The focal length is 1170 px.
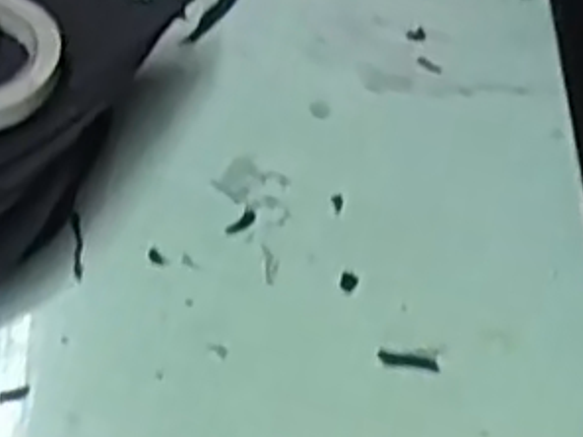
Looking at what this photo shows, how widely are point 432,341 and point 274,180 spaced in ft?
0.44

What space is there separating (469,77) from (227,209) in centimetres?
17.3

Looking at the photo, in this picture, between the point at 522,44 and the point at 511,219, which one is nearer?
the point at 511,219

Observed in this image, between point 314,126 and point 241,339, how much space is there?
15.4cm

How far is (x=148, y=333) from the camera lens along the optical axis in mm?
593

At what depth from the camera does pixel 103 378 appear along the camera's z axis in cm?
57.6

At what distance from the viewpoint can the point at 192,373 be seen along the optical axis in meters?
0.58

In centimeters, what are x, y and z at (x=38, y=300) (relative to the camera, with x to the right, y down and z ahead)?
(-13.1, 4.2, 60.2)

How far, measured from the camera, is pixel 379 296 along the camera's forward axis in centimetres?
60.6

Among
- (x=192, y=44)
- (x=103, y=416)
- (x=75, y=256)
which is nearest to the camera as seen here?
(x=103, y=416)

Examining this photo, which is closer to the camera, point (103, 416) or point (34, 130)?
point (103, 416)

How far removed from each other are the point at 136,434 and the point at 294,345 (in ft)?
0.30

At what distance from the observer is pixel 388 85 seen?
0.70 meters

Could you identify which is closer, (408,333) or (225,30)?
(408,333)

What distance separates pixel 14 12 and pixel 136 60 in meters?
0.08

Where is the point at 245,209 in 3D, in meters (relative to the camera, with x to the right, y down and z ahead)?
(-0.025, -0.005, 0.644)

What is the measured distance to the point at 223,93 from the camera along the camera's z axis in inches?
27.45

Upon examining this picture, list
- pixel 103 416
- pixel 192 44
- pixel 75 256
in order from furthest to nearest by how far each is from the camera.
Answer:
pixel 192 44 > pixel 75 256 > pixel 103 416

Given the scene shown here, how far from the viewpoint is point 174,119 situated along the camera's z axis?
68.4 cm

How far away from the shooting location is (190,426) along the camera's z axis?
0.56 meters

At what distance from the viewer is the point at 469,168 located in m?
0.66

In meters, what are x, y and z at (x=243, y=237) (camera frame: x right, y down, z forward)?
(-0.026, 0.010, 0.635)
